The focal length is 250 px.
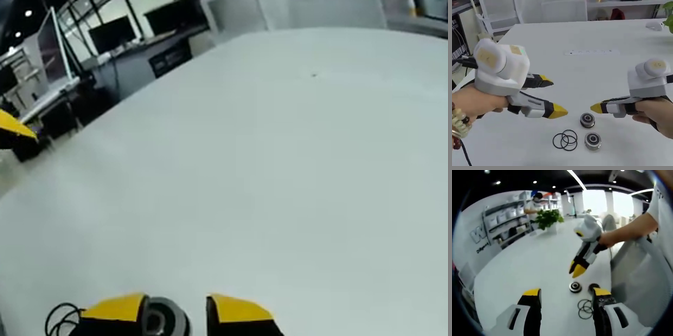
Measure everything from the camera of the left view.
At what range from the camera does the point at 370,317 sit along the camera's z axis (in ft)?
0.39

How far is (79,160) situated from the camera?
40.5cm

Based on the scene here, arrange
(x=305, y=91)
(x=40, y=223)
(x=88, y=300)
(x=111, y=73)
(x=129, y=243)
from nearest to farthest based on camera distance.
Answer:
1. (x=88, y=300)
2. (x=129, y=243)
3. (x=40, y=223)
4. (x=305, y=91)
5. (x=111, y=73)

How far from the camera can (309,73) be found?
45.4 cm

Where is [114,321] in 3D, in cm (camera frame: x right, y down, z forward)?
(-3.6, 5.4, 7.0)

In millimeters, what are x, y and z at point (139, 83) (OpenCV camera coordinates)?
(-723, -755, 2028)

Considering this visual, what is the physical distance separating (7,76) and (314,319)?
3813 millimetres

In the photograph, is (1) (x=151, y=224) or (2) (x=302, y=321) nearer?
(2) (x=302, y=321)

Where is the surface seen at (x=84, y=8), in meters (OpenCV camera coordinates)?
(-2.264, -2.836, 3.215)

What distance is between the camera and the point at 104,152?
1.309 feet

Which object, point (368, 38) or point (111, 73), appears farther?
point (111, 73)

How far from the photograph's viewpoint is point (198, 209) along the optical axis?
0.24 metres

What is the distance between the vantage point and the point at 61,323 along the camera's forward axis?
150 millimetres

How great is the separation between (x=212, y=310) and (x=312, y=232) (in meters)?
0.12

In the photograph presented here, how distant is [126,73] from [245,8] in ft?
3.91

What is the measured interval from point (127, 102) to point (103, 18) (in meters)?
3.92

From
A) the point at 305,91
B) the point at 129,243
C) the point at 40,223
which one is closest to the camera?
the point at 129,243

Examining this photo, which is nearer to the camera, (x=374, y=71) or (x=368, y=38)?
(x=374, y=71)

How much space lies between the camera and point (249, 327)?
0.07 meters

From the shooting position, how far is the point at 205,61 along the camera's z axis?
2.458 ft

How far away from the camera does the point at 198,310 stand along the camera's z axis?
155mm

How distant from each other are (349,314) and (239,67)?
0.58m

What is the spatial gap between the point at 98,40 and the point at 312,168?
2592mm
